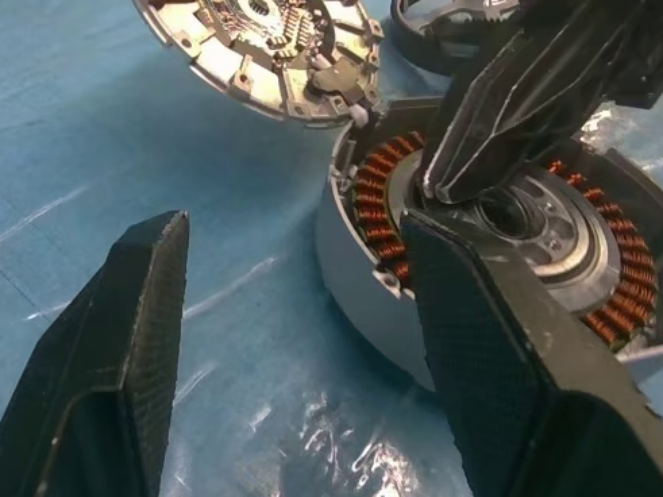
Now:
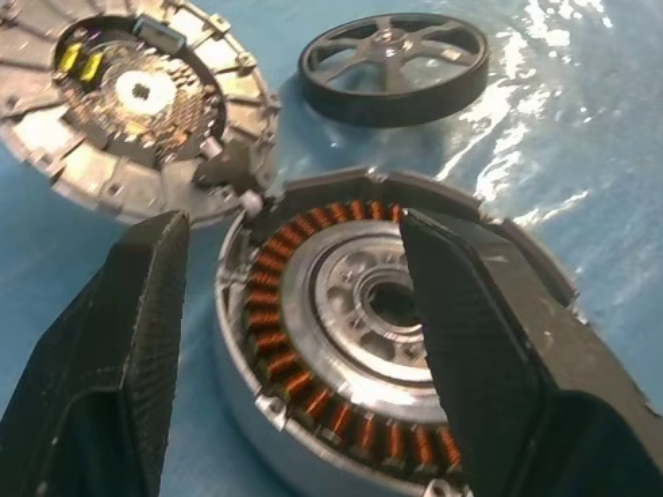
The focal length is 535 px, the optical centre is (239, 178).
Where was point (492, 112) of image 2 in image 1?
hidden
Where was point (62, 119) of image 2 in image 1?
[196, 14]
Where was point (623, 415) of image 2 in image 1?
on the gripper
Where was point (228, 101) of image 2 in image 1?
[336, 25]
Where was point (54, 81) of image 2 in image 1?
out of view
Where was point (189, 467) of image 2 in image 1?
[287, 347]
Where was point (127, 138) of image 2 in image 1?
[248, 41]
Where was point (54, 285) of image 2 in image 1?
[161, 181]
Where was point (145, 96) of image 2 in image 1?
[261, 9]
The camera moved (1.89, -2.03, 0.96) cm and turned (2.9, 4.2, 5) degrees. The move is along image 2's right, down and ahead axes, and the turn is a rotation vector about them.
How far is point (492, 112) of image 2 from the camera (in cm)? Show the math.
Match in image 1: hidden, so can't triangulate
Depth by eye ≈ 25.9 cm
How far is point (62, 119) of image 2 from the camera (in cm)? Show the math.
Match in image 1: (196, 14)
Lens distortion: small
Without the rotation = (196, 14) rotated by (-2.9, -4.2, -5) degrees = (144, 48)
Shift in x = 144 - 62 = 82 px
Pixels from centre = 144 - 239 = -95 px
Depth = (focal length * move right - pixels from centre * move ahead) / shift = (535 * 1.89 - (-95) * 0.96) / 82 = (1011.15 - (-91.2)) / 82 = 1102.35 / 82 = 13.4 cm
